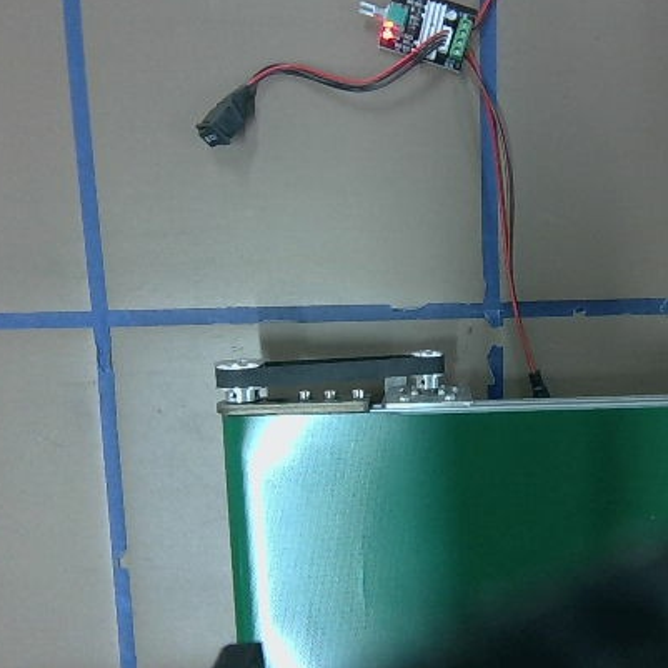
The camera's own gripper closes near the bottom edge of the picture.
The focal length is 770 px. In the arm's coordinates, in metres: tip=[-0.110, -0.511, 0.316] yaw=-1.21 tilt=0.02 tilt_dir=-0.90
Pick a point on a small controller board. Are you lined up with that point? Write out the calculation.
Small controller board: pixel (417, 14)
Where the gripper would land: (451, 436)
Gap right in the picture ≈ -0.011 m
Gap up in the picture ≈ 0.236 m
Picture right, in the arm's axes = (cos(yaw), sin(yaw)) = (cos(-1.21), sin(-1.21)) = (0.353, -0.936)
Picture up, in the arm's axes = (-sin(yaw), cos(yaw)) = (0.936, 0.353)
Move = gap right × picture right + gap up × picture up = -0.011 × (0.353, -0.936) + 0.236 × (0.936, 0.353) = (0.217, 0.094) m
New position = tip + move = (-0.110, -0.511) + (0.217, 0.094) = (0.107, -0.417) m
Length of the move = √(0.217² + 0.094²) = 0.236 m
Lined up (within 0.02 m)? 0.236 ≥ 0.02, so no
